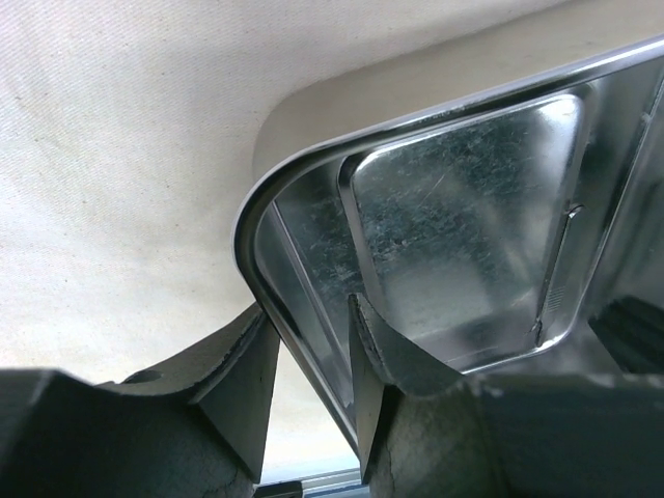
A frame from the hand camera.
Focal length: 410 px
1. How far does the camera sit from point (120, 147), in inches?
4.8 in
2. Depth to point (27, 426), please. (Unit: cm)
3.1 cm
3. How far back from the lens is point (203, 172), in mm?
133 mm
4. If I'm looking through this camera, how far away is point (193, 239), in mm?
152 mm
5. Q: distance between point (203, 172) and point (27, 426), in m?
0.112 m
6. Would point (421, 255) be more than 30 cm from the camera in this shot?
No
